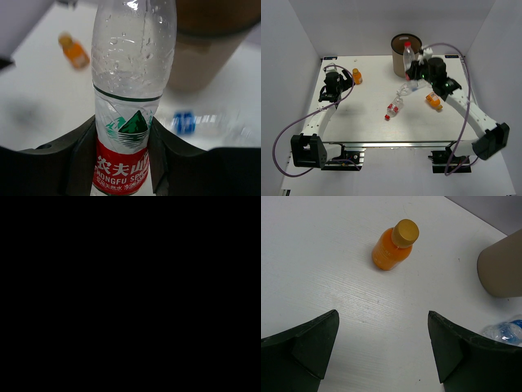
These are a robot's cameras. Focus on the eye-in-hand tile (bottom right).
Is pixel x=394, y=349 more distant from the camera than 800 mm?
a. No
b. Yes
a

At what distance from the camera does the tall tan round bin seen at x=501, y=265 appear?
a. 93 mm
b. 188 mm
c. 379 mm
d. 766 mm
c

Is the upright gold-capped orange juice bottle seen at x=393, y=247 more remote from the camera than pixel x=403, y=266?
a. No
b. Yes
a

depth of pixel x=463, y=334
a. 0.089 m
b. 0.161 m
a

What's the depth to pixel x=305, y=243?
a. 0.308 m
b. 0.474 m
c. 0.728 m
a

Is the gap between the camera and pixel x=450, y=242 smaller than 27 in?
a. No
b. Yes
b

